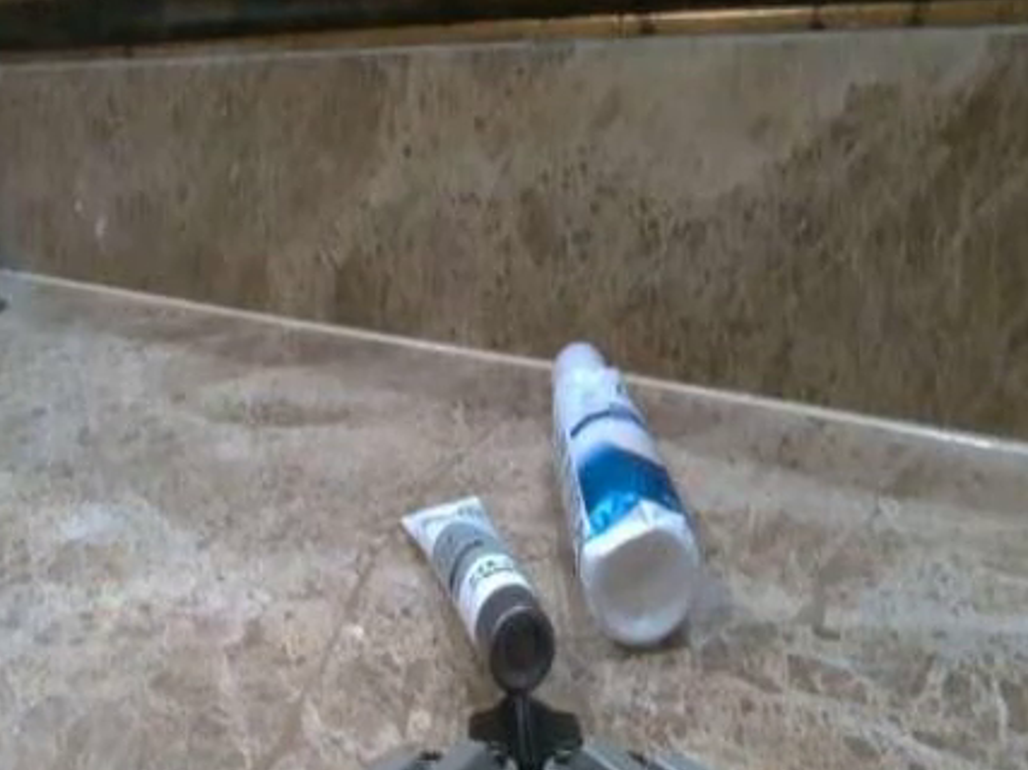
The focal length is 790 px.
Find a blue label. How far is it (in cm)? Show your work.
Position in the image: (615, 480)
Edge pixels: (581, 495), (665, 473)
Span in pixels = √((665 − 581)² + (495 − 473)²) = 87 px
Real span ≈ 2.9 cm
Depth = focal length × real span / span in pixels = 790 × 2.9 / 87 = 26.3 cm
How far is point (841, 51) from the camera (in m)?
0.31
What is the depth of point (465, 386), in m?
0.41
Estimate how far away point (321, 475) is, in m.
0.36
